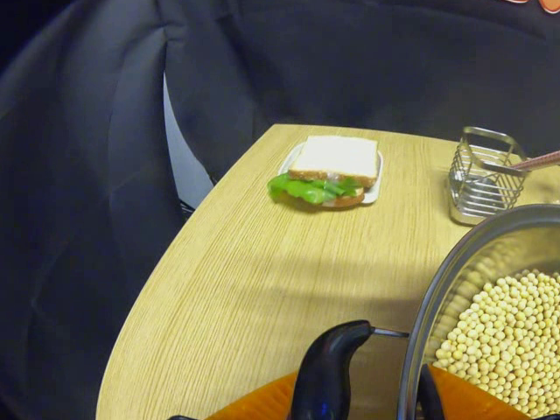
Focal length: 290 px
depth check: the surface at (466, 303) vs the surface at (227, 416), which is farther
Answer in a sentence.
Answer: The surface at (466, 303) is deeper.
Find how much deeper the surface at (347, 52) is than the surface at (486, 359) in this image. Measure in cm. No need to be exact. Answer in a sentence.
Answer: The surface at (347, 52) is farther by 34 centimeters.
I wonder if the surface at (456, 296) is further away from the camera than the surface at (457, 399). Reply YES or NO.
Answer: YES
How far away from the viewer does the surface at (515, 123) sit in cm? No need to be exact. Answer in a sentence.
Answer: That's 38 centimeters.
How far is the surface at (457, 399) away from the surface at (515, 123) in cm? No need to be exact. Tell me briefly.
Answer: Approximately 58 centimeters.
